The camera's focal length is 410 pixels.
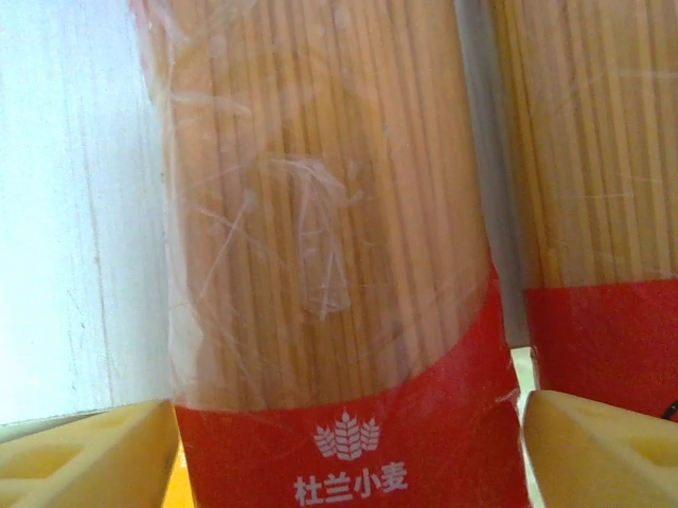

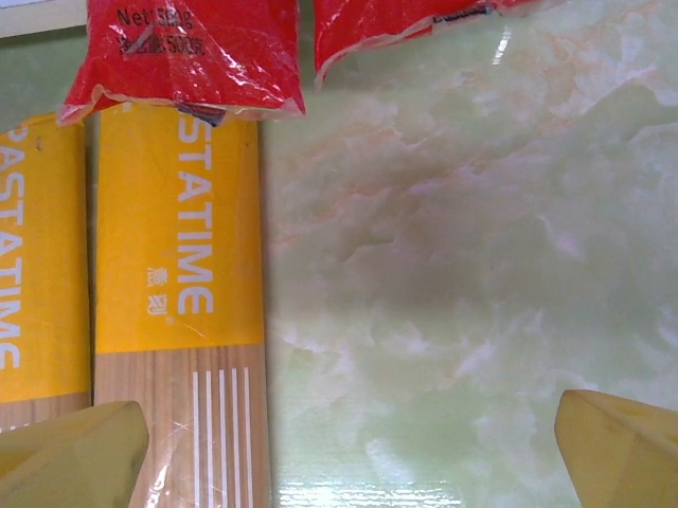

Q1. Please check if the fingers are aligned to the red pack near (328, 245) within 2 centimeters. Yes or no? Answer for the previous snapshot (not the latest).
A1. no

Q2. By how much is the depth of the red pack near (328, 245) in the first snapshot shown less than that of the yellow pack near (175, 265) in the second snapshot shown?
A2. 11.5 centimeters

